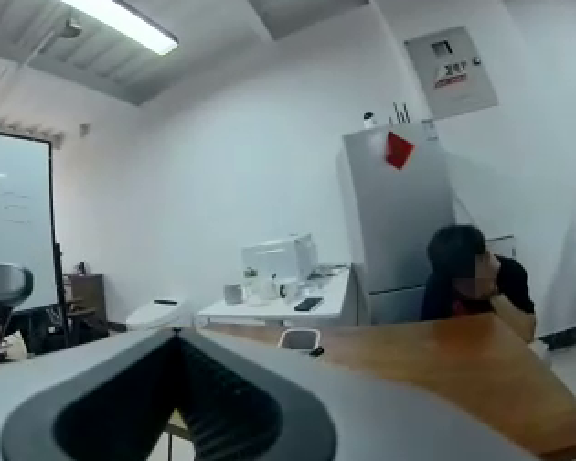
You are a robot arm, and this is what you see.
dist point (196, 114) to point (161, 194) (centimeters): 91.6
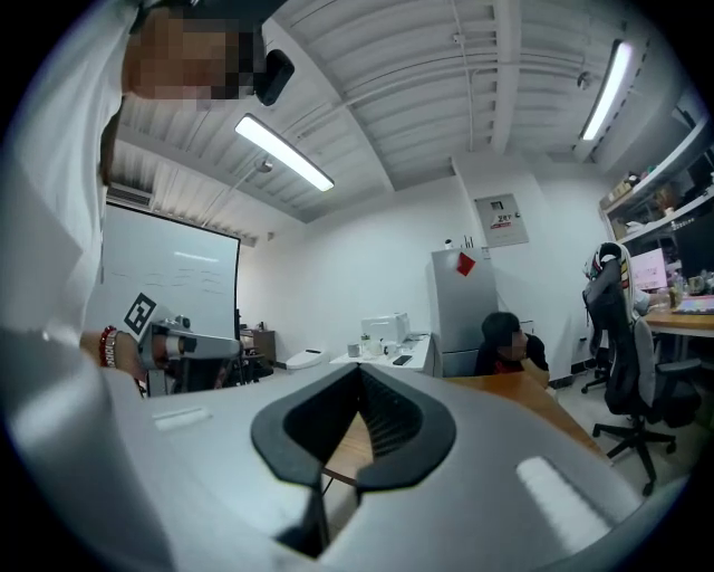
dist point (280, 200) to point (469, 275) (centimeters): 287.6
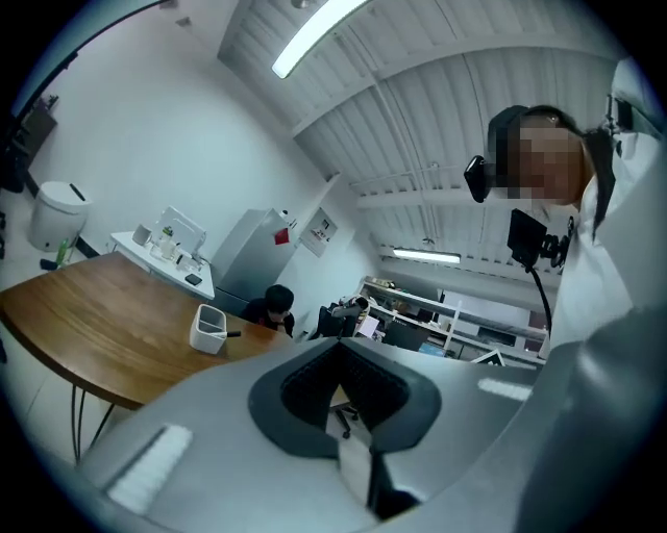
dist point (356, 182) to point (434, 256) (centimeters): 178.9
